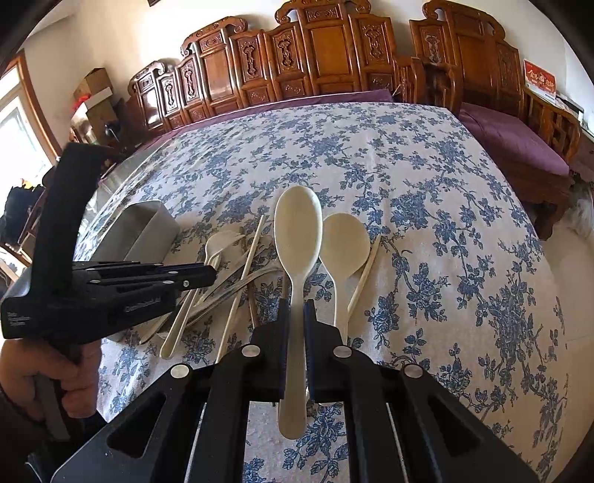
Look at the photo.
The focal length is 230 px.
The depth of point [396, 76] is 80.7 cm.
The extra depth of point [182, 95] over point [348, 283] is 100.0 cm.
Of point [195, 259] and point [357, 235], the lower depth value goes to point [357, 235].
